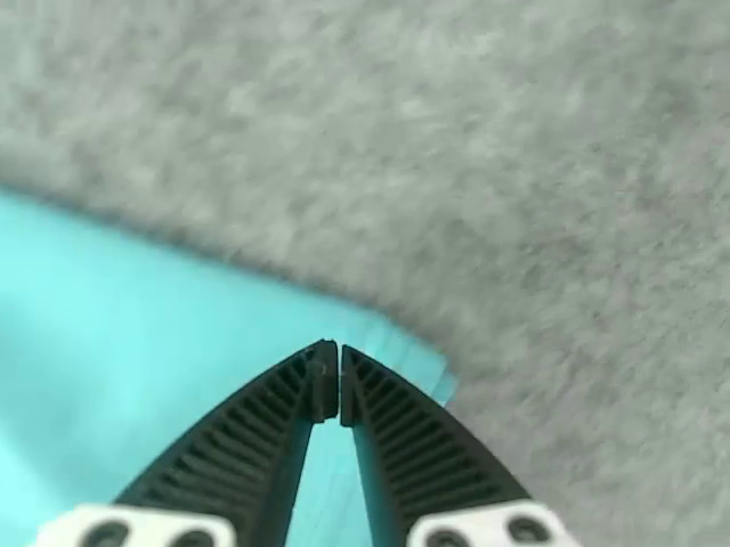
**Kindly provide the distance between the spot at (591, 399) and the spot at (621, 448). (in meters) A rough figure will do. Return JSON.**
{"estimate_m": 0.02}

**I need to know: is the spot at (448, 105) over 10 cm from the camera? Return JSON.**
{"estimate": true}

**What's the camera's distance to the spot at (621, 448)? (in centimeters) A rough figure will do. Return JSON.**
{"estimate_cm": 18}

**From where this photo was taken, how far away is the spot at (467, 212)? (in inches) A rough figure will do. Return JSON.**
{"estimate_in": 6}

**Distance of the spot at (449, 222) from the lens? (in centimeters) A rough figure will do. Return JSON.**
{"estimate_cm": 15}

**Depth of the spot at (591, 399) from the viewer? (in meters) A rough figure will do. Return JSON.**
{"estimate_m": 0.17}

